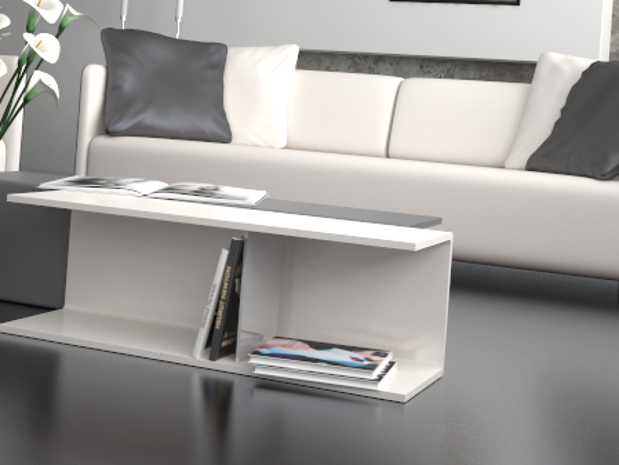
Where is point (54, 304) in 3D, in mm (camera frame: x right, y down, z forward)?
(-651, 182, 3113)

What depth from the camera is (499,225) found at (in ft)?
13.8

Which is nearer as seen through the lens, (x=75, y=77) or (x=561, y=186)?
(x=561, y=186)

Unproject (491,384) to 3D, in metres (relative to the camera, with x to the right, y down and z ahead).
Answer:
(0.39, 0.32, 2.70)

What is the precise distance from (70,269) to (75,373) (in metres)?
0.61

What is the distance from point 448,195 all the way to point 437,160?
0.61 m

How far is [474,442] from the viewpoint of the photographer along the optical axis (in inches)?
87.7

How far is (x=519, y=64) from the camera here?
6847 millimetres

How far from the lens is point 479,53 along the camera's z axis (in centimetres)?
664

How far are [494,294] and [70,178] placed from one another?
1.48 m

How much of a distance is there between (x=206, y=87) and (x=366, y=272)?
93.3 inches

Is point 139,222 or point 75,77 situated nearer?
point 139,222

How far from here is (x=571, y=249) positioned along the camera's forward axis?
4.14 metres

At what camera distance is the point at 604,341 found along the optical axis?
3.32m

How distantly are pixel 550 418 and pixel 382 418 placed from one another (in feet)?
1.14

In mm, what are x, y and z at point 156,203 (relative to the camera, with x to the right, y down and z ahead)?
(-356, -68, 2825)

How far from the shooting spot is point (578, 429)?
7.79 feet

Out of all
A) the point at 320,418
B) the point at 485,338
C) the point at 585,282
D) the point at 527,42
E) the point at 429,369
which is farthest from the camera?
the point at 527,42

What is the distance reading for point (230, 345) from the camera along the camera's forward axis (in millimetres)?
2670

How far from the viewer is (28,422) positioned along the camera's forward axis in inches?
82.7

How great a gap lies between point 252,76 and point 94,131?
729 mm

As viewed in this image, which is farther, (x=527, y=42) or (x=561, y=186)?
(x=527, y=42)

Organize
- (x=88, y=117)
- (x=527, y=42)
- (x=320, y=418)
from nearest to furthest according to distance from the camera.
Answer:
(x=320, y=418)
(x=88, y=117)
(x=527, y=42)
